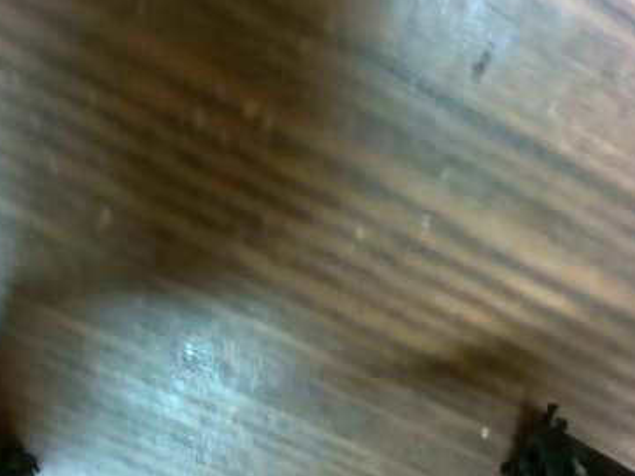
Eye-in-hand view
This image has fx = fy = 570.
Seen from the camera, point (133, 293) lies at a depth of 9 cm.
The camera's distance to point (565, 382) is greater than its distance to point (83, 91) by 2 cm.
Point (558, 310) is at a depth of 9 cm.
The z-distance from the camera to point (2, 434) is 9 cm.
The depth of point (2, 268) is 8 cm.
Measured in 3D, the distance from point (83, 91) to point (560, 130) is 7 cm.
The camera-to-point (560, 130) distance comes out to 8 cm.
